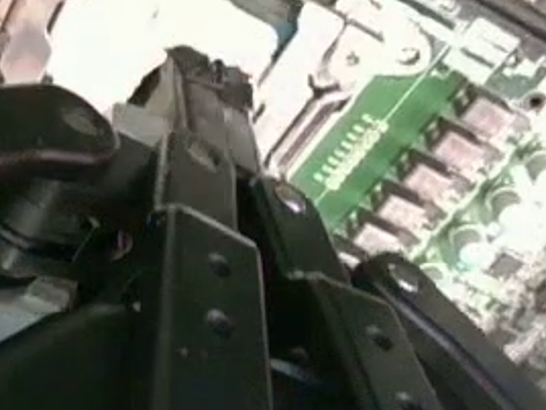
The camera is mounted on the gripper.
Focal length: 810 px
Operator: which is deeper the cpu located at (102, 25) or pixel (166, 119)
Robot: The cpu located at (102, 25)
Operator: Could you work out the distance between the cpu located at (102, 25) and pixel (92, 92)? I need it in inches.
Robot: 0.7in
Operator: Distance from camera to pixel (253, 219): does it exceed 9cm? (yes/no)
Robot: Yes
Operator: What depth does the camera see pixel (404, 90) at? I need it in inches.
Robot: 7.4in
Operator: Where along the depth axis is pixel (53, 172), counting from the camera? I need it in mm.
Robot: 99mm
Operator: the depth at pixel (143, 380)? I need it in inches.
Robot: 2.9in
